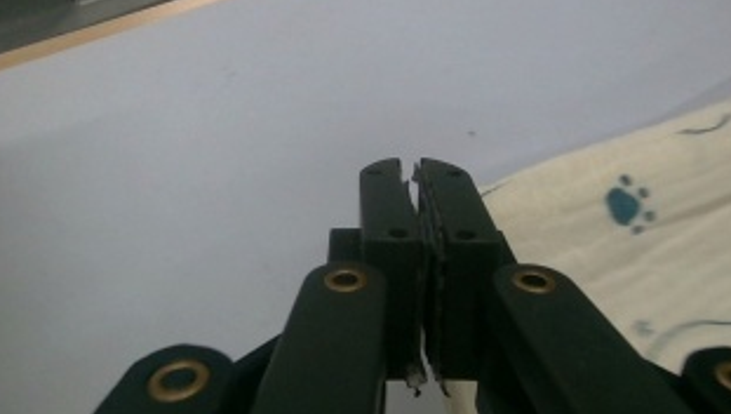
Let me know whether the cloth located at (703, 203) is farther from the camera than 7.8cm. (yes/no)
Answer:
yes
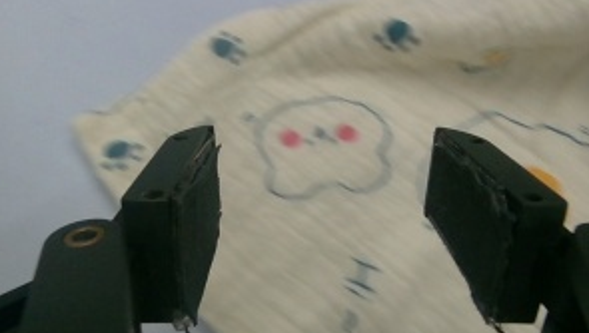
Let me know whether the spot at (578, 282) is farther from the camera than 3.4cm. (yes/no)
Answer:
yes
